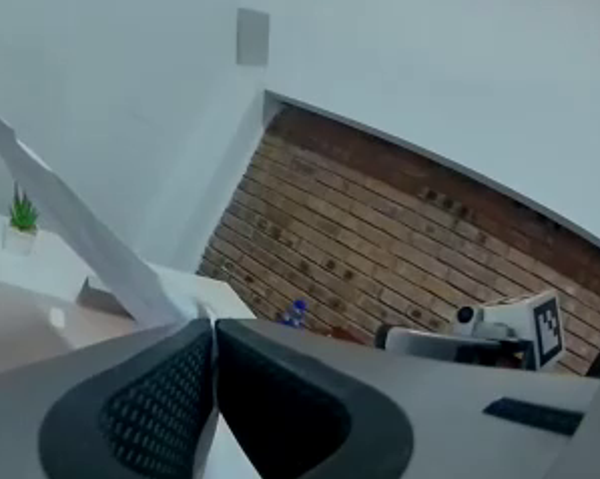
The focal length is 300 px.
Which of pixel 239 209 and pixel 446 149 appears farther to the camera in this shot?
pixel 239 209

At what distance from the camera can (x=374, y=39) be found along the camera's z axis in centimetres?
100.0

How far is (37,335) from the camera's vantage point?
0.892 feet

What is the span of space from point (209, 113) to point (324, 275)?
0.763 m

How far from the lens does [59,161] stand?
588 millimetres

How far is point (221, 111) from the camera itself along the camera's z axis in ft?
3.461

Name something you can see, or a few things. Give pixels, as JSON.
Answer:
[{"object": "paper", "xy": [75, 217]}]

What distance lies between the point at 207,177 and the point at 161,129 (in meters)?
0.259

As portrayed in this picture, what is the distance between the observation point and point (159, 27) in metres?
0.639

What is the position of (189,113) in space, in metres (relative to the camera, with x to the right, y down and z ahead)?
(-0.376, -0.445, 0.952)

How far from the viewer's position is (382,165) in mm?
1158

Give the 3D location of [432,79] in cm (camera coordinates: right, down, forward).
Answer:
(49.0, -52.8, 97.7)

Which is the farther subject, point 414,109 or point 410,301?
point 410,301

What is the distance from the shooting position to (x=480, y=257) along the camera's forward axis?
109.8cm

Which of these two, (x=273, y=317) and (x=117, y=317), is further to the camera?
(x=273, y=317)

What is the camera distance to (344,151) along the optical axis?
1181 mm

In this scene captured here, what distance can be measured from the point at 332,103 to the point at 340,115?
54 millimetres

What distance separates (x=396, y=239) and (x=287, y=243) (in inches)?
15.91
